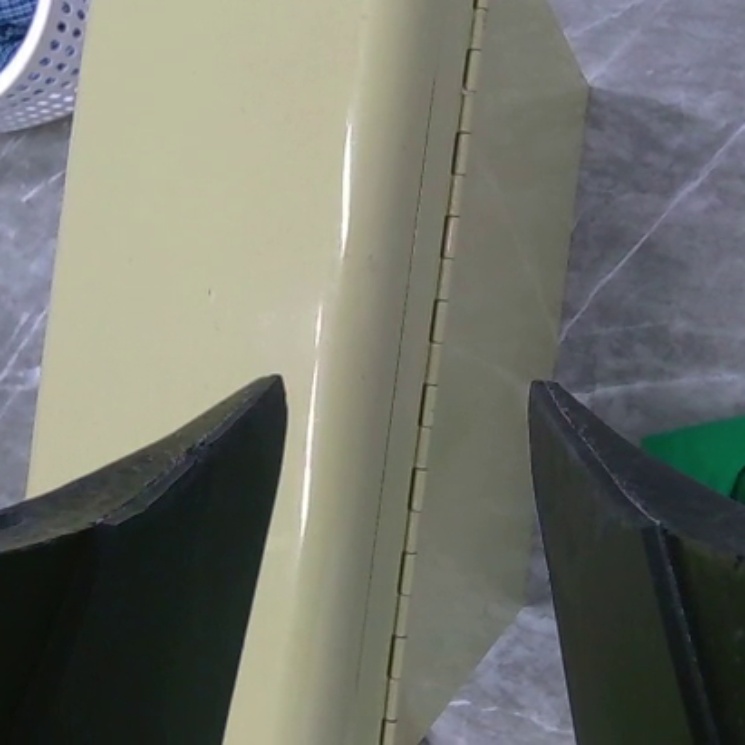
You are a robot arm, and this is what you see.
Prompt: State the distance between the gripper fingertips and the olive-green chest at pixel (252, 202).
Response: I'd put it at 3.7 in.

